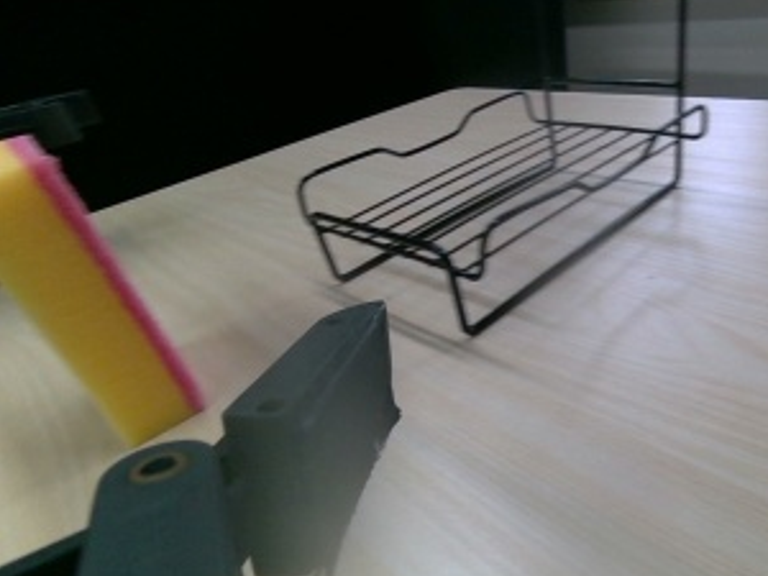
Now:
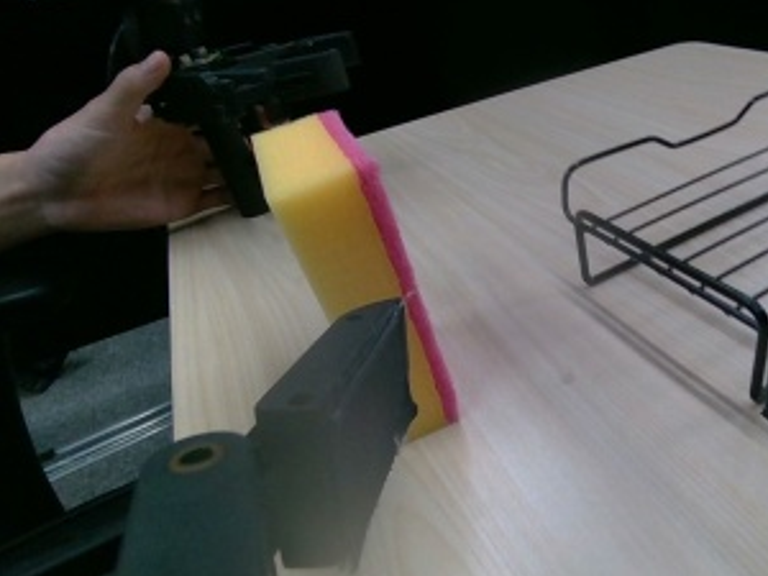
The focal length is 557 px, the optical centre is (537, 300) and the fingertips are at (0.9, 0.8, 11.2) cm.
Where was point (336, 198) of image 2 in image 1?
[10, 196]
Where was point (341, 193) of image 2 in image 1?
[14, 189]
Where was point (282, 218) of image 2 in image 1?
out of view
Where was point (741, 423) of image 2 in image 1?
[457, 354]
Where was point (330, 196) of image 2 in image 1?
[1, 192]
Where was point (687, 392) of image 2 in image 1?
[416, 342]
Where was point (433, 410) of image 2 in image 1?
[174, 401]
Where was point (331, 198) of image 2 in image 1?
[3, 194]
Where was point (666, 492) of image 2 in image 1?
[390, 415]
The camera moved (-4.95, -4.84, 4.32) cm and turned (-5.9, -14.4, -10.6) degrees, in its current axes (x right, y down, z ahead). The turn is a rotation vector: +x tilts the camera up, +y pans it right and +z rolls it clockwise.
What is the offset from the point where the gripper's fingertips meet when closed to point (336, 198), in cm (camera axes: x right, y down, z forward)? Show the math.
Same point in image 1: (10, 196)
Lens distortion: small
With the camera's turn undone = (10, 196) rotated by (5.9, 14.4, 10.6) degrees = (244, 87)
Disparity in y = 87 − 198 = -111 px
Pixels from centre = 87 − 300 = -213 px
Depth = (focal length × move down − pixels from centre × move ahead) ÷ disparity = (557 × (-4.84) − (-213) × 4.32) ÷ (-111) = (-2695.88 − (-920.16)) ÷ (-111) = -1775.72 ÷ (-111) = 16.0 cm
Right of the camera = (x − centre x) × depth ÷ focal length = (336 − 537) × 16.0 ÷ 557 = -5.8 cm
Down from the camera = (y − centre y) × depth ÷ focal length = (198 − 300) × 16.0 ÷ 557 = -2.9 cm
From the fingertips = (right, down, depth) − fingertips = (-5.8, -2.9, 16.0) − (0.9, 0.8, 11.2) = (-6.7, -3.7, 4.8) cm
Would closing now pinch that exact spot? no
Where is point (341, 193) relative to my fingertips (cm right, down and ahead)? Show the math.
Same point in image 1: (14, 189)
Lens distortion: small
With the camera's turn undone = (14, 189) rotated by (5.9, 14.4, 10.6) degrees = (248, 82)
Disparity in y = 82 − 193 = -111 px
Pixels from centre = 82 − 300 = -218 px
Depth = (focal length × move down − pixels from centre × move ahead) ÷ disparity = (557 × (-4.84) − (-218) × 4.32) ÷ (-111) = (-2695.88 − (-941.76)) ÷ (-111) = -1754.12 ÷ (-111) = 15.8 cm
Right of the camera = (x − centre x) × depth ÷ focal length = (341 − 537) × 15.8 ÷ 557 = -5.6 cm
Down from the camera = (y − centre y) × depth ÷ focal length = (193 − 300) × 15.8 ÷ 557 = -3.0 cm
From the fingertips = (right, down, depth) − fingertips = (-5.6, -3.0, 15.8) − (0.9, 0.8, 11.2) = (-6.5, -3.8, 4.6) cm
Would closing now pinch that exact spot? no
